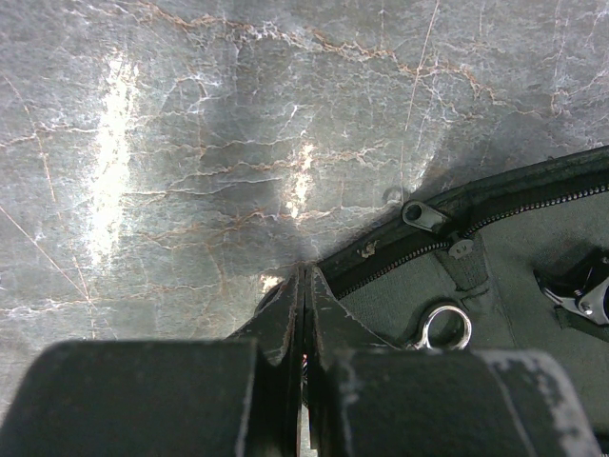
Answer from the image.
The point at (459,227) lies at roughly 15.3 centimeters from the camera.
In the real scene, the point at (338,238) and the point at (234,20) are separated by 8.5 centimeters, point to point.
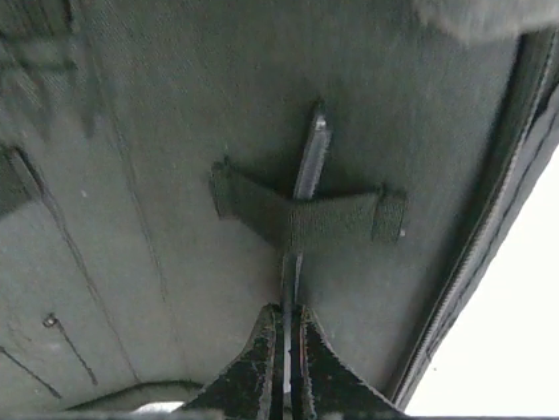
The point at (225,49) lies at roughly 9.1 centimeters from the camera.
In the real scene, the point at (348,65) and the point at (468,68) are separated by 2.0 centimeters, point to point.
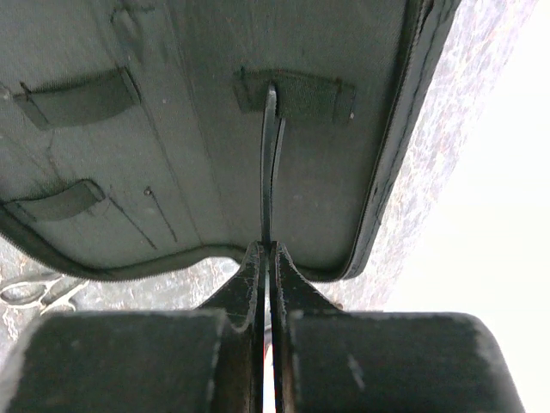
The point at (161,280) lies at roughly 28.9 centimeters from the camera.
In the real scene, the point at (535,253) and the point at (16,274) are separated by 56.3 centimeters, point to point.
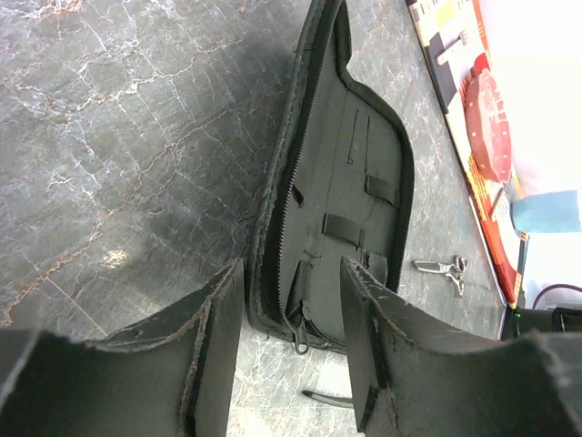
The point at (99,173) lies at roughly 15.4 centimeters from the camera.
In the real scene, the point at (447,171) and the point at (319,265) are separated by 30.9 centimeters, point to point.
